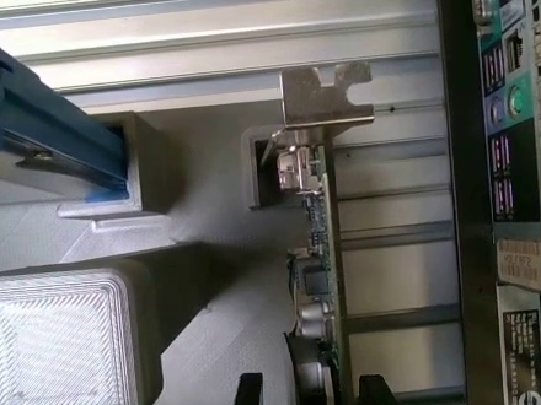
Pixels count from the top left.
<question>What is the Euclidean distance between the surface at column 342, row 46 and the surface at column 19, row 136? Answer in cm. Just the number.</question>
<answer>16.0</answer>
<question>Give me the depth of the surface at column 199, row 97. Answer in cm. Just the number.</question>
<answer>23.0</answer>
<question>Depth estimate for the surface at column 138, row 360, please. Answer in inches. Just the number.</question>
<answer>3.2</answer>
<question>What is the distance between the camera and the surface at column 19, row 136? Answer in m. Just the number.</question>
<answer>0.110</answer>
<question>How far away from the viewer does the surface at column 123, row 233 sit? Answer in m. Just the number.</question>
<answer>0.222</answer>
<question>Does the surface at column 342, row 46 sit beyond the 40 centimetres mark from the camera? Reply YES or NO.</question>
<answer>NO</answer>
